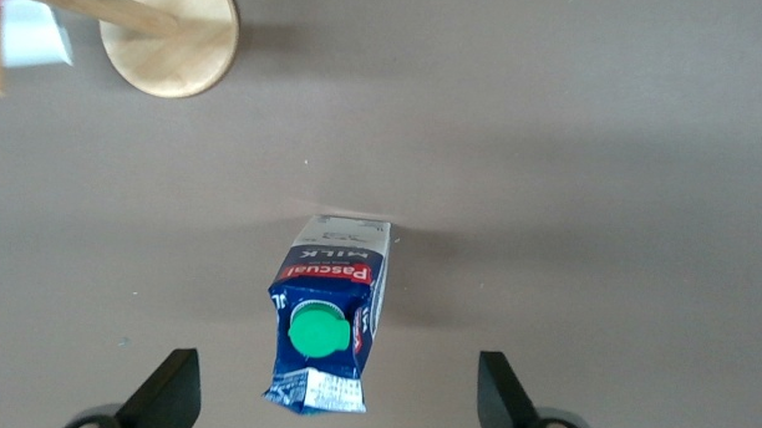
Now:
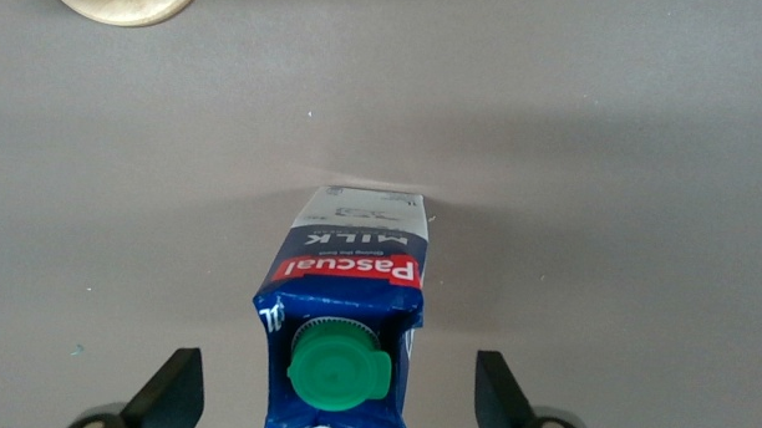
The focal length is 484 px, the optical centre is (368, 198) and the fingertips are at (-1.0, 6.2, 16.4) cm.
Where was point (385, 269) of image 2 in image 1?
[349, 272]
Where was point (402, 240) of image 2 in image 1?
[364, 255]
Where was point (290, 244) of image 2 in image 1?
[291, 257]
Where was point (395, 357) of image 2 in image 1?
[352, 324]
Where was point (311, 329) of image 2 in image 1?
[303, 307]
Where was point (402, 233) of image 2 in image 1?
[365, 250]
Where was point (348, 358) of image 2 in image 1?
[324, 324]
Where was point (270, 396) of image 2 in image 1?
[278, 348]
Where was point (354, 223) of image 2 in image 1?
[334, 243]
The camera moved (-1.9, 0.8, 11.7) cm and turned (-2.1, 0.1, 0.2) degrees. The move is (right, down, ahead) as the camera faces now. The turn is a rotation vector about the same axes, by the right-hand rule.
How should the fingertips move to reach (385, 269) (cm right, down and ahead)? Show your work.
Match in image 1: (349, 272)
Lens distortion: small
Without the rotation = (349, 272) rotated by (2.1, -0.1, -0.2) degrees = (348, 254)
Parallax in x = 348 - 385 = -37 px
Pixels from centre = 348 - 368 = -20 px
Depth = (focal length × move right - pixels from centre × move ahead) / parallax = (484 × (-1.9) - (-20) × 11.7) / (-37) = (-919.6 - (-234)) / (-37) = -685.6 / (-37) = 18.5 cm
Right of the camera = (x - centre x) × depth / focal length = (385 - 368) × 18.5 / 484 = 0.6 cm
Down from the camera = (y - centre y) × depth / focal length = (269 - 198) × 18.5 / 484 = 2.7 cm
Offset = (right, down, depth) - fingertips = (0.6, 2.7, 18.5) - (-1.0, 6.2, 16.4) = (1.6, -3.5, 2.1) cm
Would closing now pinch that exact spot? no
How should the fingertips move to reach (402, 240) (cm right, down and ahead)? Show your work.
Match in image 1: (364, 255)
Lens distortion: small
Without the rotation = (364, 255) rotated by (2.1, -0.1, -0.2) degrees = (363, 237)
Parallax in x = 363 - 402 = -39 px
Pixels from centre = 363 - 368 = -5 px
Depth = (focal length × move right - pixels from centre × move ahead) / parallax = (484 × (-1.9) - (-5) × 11.7) / (-39) = (-919.6 - (-58.5)) / (-39) = -861.1 / (-39) = 22.1 cm
Right of the camera = (x - centre x) × depth / focal length = (402 - 368) × 22.1 / 484 = 1.6 cm
Down from the camera = (y - centre y) × depth / focal length = (240 - 198) × 22.1 / 484 = 1.9 cm
Offset = (right, down, depth) - fingertips = (1.6, 1.9, 22.1) - (-1.0, 6.2, 16.4) = (2.6, -4.3, 5.7) cm
Would closing now pinch that exact spot? no
